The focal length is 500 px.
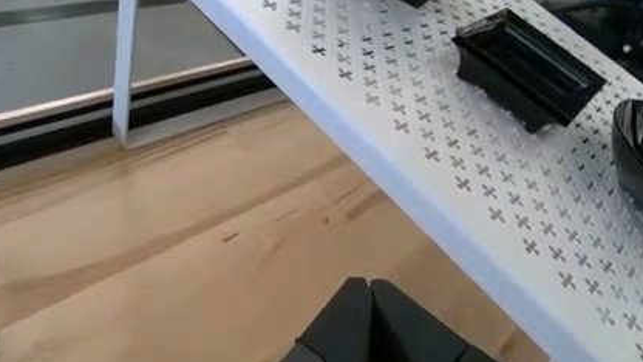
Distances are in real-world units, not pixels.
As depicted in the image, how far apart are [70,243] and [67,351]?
0.064 m

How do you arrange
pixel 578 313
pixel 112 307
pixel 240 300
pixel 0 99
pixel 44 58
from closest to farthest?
pixel 578 313 → pixel 112 307 → pixel 240 300 → pixel 0 99 → pixel 44 58

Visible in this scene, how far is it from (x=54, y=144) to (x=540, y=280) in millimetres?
287

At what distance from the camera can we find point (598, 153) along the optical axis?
231 mm

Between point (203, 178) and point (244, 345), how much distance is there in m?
0.122

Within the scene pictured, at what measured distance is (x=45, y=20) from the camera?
1646 mm

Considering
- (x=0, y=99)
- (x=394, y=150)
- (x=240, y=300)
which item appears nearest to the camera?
(x=394, y=150)

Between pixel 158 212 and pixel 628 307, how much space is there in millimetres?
254

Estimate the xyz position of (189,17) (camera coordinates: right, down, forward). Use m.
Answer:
(-0.486, -0.598, 1.901)

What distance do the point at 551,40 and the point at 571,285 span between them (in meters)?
0.131

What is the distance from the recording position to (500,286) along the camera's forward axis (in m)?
0.159

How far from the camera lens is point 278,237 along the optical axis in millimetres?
331

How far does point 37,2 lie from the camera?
66.75 inches

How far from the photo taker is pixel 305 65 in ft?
0.642

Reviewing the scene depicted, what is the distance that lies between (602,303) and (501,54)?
12.4 centimetres

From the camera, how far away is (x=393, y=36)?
0.786 feet

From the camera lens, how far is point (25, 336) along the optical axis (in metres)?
0.238

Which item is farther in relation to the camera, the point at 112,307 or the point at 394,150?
the point at 112,307

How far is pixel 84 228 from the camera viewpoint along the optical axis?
28.8 centimetres

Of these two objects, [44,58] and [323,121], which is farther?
[44,58]

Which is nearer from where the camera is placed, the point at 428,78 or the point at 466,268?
the point at 466,268

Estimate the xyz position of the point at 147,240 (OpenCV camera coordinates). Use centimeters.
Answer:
(-10.3, 3.6, 29.6)

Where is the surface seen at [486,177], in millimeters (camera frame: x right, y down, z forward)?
(62, -1, 188)
